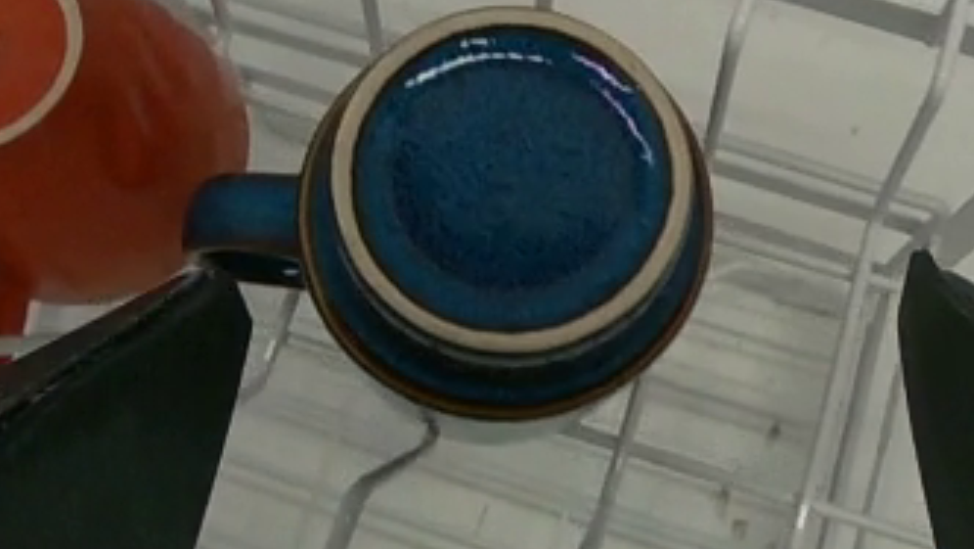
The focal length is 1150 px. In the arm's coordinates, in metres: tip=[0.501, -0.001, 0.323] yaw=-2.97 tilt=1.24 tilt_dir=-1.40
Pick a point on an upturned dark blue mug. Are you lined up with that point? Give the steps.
Upturned dark blue mug: at (509, 212)
Spot straight below the gripper: (561, 359)
Offset right in the picture ≈ -0.008 m
Offset up in the picture ≈ 0.020 m
Picture right, in the arm's axes = (cos(yaw), sin(yaw)) = (cos(-2.97), sin(-2.97)) = (-0.985, -0.171)
Picture up, in the arm's axes = (-sin(yaw), cos(yaw)) = (0.171, -0.985)
Move = offset right × picture right + offset up × picture up = -0.008 × (-0.985, -0.171) + 0.020 × (0.171, -0.985) = (0.011, -0.018) m
Target = tip + move = (0.501, -0.001) + (0.011, -0.018) = (0.512, -0.019) m
Length of the move = √(0.011² + (-0.018)²) = 0.021 m
Lined up (within 0.02 m)? 0.021 ≥ 0.02, so no
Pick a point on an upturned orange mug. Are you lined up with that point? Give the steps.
Upturned orange mug: at (42, 118)
Spot straight below the gripper: (561, 359)
Offset right in the picture ≈ -0.087 m
Offset up in the picture ≈ 0.044 m
Picture right, in the arm's axes = (cos(yaw), sin(yaw)) = (cos(-2.97), sin(-2.97)) = (-0.985, -0.171)
Picture up, in the arm's axes = (-sin(yaw), cos(yaw)) = (0.171, -0.985)
Move = offset right × picture right + offset up × picture up = -0.087 × (-0.985, -0.171) + 0.044 × (0.171, -0.985) = (0.093, -0.028) m
Target = tip + move = (0.501, -0.001) + (0.093, -0.028) = (0.594, -0.029) m
Length of the move = √(0.093² + (-0.028)²) = 0.097 m
Lined up (within 0.02 m)? 0.097 ≥ 0.02, so no
